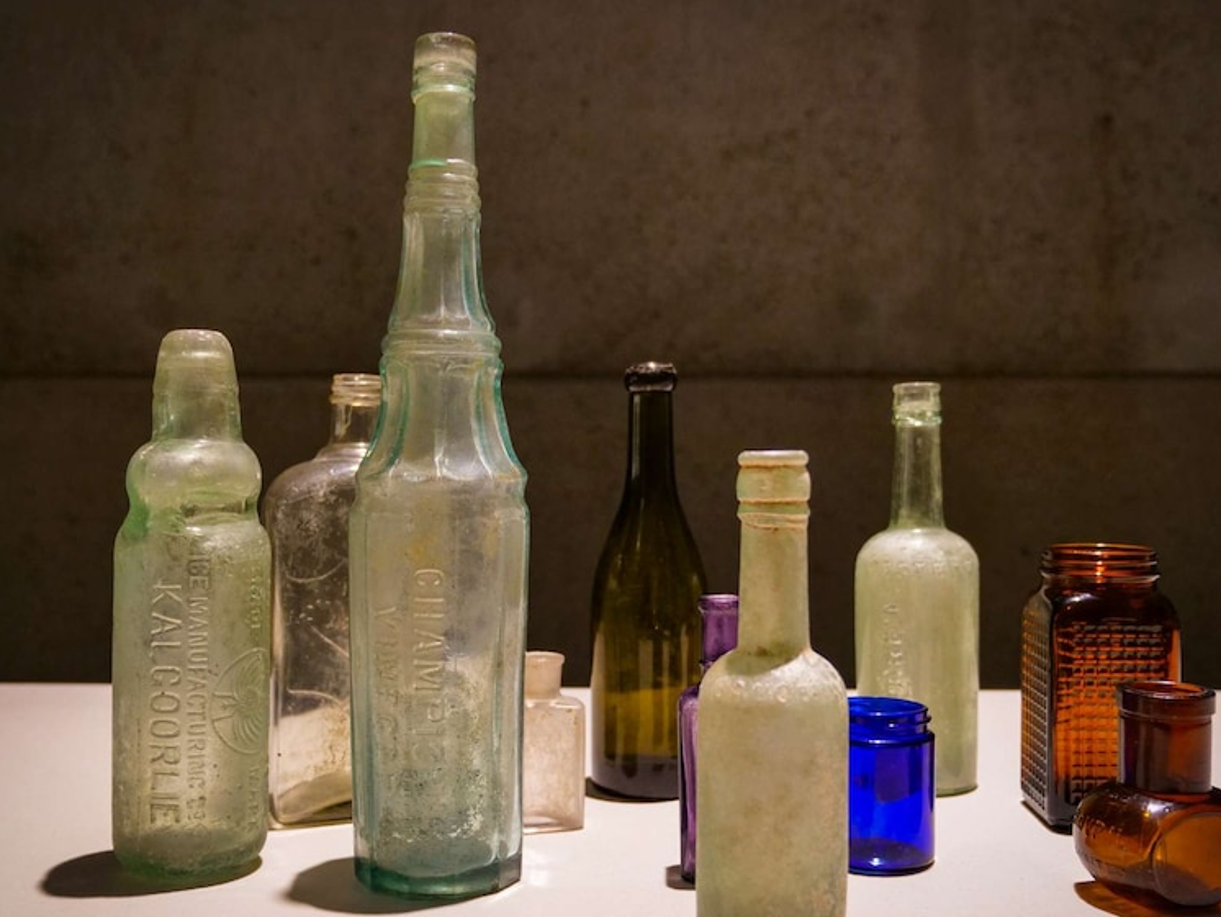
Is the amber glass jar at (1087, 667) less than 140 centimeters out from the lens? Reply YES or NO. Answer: YES
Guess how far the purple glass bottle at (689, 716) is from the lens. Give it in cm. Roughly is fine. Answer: About 69 centimeters
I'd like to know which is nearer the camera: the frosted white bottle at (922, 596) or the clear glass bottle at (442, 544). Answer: The clear glass bottle
